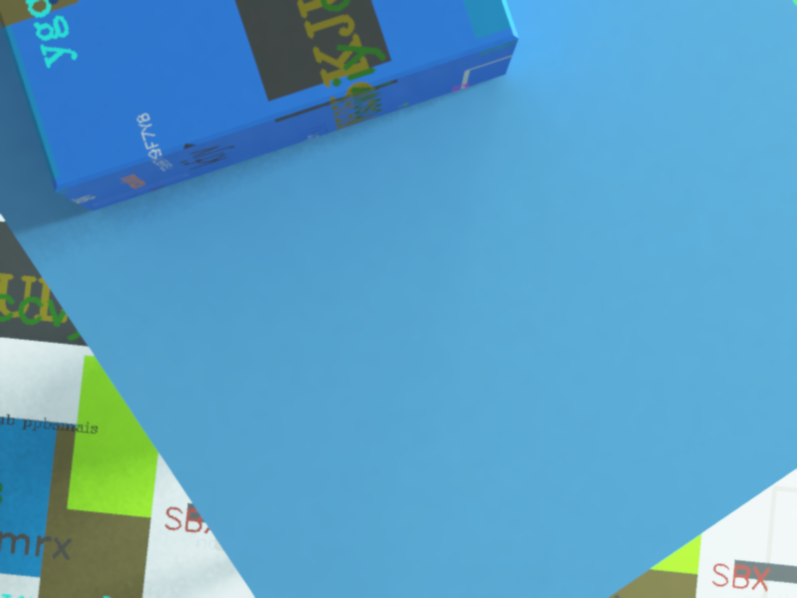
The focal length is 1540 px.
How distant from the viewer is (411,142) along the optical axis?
1.046 ft

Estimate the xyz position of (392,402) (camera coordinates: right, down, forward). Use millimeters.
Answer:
(-1, 21, 316)

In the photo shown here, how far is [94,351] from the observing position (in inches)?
12.47

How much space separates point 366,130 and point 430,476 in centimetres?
7.3

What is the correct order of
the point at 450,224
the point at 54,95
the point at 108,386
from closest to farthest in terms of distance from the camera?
the point at 54,95, the point at 450,224, the point at 108,386

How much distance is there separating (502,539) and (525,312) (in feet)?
0.153

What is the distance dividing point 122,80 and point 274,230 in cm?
5.1

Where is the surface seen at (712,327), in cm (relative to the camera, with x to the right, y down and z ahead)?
(6.5, 0.6, 31.7)

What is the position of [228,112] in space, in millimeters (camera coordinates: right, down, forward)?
(-31, -34, 282)

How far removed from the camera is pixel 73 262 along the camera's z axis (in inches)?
12.50

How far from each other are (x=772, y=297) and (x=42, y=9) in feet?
0.510

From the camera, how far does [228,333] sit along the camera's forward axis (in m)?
0.317

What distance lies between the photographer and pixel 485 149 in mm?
319

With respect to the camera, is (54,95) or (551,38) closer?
(54,95)

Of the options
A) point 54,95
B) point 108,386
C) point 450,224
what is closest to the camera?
point 54,95

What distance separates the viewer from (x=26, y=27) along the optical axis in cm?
28.3

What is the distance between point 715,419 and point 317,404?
0.082 metres

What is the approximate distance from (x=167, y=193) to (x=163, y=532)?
628 millimetres

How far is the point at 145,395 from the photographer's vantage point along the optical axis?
316mm

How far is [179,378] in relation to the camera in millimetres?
316

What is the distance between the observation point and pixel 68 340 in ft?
3.028

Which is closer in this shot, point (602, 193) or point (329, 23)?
point (329, 23)

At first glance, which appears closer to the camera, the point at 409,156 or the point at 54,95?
the point at 54,95
